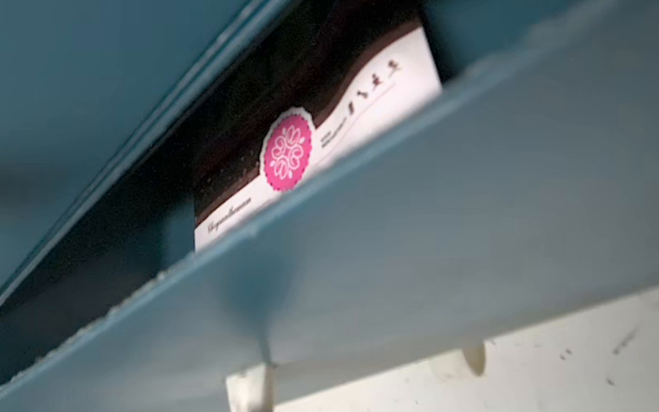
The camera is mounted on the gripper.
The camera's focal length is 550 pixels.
please estimate depth for pixel (133, 108) Answer: I'd say 7.8 cm.
What's the distance to pixel (22, 38) from the camera position? Answer: 6.3 cm.
Distance from pixel (578, 385) to pixel (22, 38)? Answer: The distance is about 17.9 cm.
Pixel (169, 64) and pixel (578, 385): which one is nearer to the camera? Answer: I'd say pixel (169, 64).
